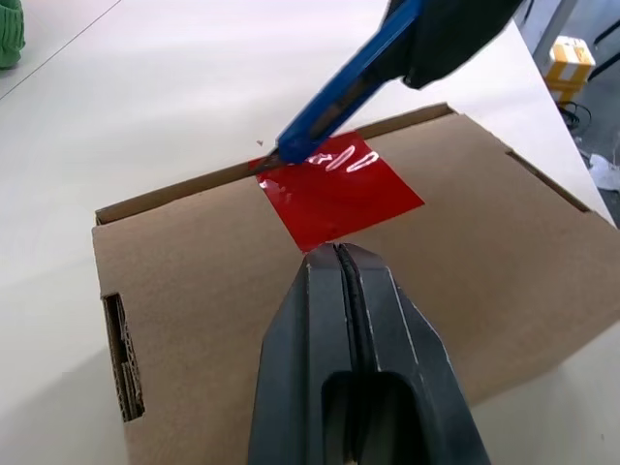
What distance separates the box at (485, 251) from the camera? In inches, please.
5 in
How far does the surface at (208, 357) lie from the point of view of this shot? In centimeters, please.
9 cm
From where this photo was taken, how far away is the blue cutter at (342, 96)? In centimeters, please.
13 cm
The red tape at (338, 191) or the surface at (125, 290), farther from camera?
The red tape at (338, 191)
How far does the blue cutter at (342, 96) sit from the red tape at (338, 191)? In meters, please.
0.03 m
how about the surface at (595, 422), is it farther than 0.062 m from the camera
Yes
